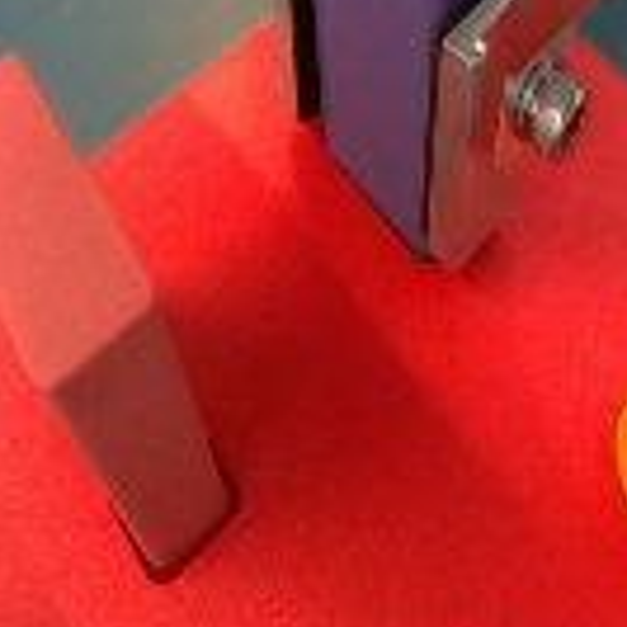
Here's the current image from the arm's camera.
The actual distance between the short red block at <73, 313> and point <195, 162> is close to 93 mm.
The actual distance between point <223, 285> and point <619, 266> is close to 85 mm.
The actual distance between point <308, 172> and point <431, 54> is close to 52 mm.
The actual distance between point <568, 318> and point <454, 120> is close to 49 mm.
From the lens, point <619, 266> is about 156 mm away.
